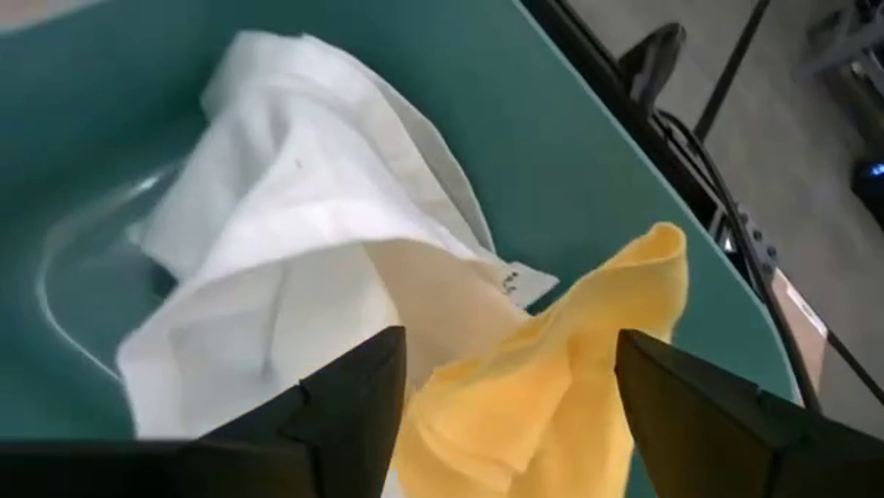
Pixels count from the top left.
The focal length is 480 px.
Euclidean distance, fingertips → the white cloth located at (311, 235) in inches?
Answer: 2
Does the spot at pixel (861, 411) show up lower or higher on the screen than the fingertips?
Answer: Lower
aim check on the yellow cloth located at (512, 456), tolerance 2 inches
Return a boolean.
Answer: True
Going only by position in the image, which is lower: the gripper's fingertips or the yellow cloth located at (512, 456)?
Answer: The yellow cloth located at (512, 456)
